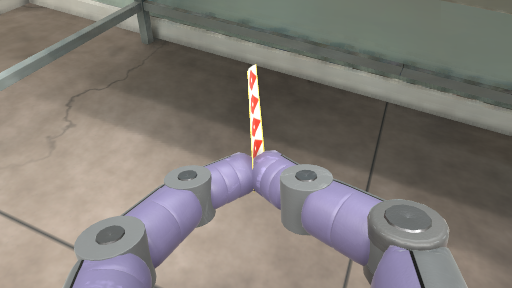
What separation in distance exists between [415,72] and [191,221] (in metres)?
1.25

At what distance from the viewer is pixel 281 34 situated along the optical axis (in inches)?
51.80

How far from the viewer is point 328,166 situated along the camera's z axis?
109.6cm

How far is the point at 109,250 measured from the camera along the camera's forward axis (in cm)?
8.4

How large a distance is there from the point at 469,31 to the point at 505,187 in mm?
514

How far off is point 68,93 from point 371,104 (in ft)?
3.81

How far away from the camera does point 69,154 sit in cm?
106.2

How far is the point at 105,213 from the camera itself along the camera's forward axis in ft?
3.01

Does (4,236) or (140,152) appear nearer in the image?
(4,236)

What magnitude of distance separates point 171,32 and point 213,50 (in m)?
0.22

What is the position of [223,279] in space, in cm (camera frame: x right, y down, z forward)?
(-7.7, 32.0, 80.8)

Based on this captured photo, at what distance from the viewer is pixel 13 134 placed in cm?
110.9

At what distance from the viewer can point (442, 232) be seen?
82 millimetres

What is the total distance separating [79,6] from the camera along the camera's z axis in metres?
1.71

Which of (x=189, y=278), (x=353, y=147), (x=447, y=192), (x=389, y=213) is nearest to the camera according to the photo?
(x=389, y=213)

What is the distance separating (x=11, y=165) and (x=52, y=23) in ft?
3.17

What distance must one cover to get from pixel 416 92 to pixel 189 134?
0.86 m

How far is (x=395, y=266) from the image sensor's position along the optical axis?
0.07 m

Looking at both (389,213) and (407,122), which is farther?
(407,122)

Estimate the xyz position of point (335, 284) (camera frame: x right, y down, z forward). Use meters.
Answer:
(0.190, 0.335, 0.817)

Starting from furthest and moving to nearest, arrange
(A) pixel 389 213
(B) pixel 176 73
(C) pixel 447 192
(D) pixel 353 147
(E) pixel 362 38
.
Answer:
1. (B) pixel 176 73
2. (E) pixel 362 38
3. (D) pixel 353 147
4. (C) pixel 447 192
5. (A) pixel 389 213

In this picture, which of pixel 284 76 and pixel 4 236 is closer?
pixel 4 236

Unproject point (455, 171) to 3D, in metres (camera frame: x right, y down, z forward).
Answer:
(0.650, 0.090, 1.117)
